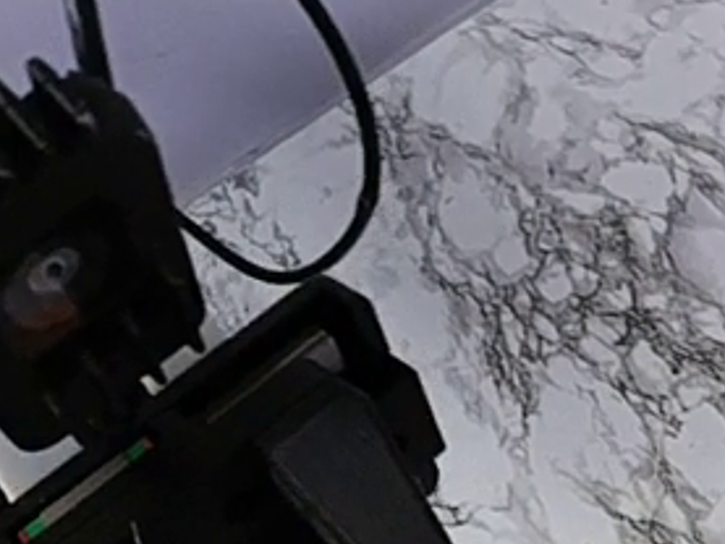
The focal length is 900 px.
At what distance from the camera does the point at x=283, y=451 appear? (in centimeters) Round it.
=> 15 cm.
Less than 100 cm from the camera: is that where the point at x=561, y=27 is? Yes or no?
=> Yes.
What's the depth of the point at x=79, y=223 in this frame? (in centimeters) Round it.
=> 10 cm.
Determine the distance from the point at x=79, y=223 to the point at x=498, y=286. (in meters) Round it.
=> 0.52 m.
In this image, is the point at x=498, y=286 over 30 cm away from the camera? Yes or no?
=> Yes.
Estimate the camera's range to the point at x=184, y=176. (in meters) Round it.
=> 0.82 m.
